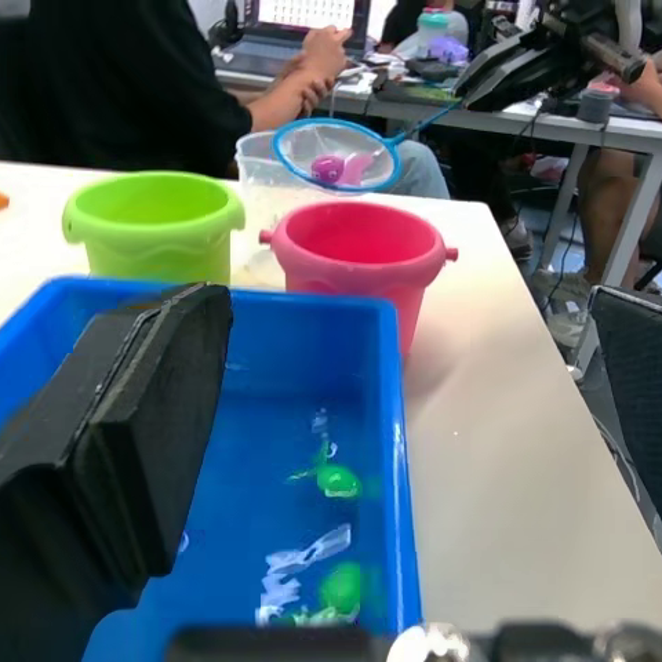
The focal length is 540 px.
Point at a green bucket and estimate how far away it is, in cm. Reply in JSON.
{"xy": [126, 237], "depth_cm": 33.5}
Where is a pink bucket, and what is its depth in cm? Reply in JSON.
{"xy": [364, 248], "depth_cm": 40.6}
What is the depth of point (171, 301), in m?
0.08
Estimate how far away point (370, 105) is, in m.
1.15
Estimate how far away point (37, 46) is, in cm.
83.2
